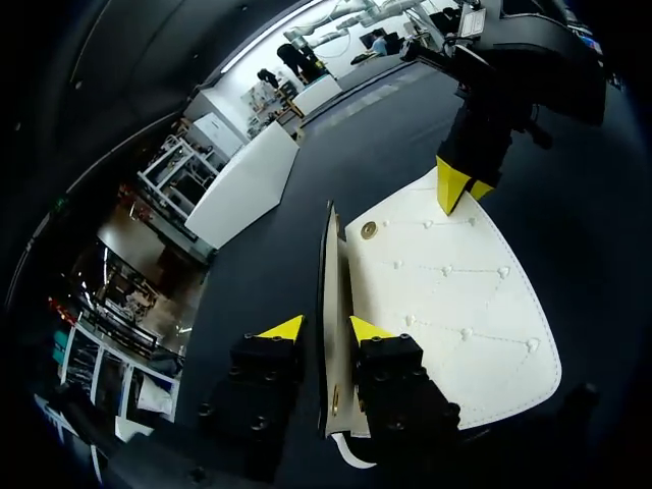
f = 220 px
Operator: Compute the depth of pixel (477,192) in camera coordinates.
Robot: 13.6cm.
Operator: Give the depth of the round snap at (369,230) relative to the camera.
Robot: 20.8cm.
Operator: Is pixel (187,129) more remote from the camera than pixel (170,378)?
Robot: Yes.
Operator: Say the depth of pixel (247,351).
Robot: 7.7cm.
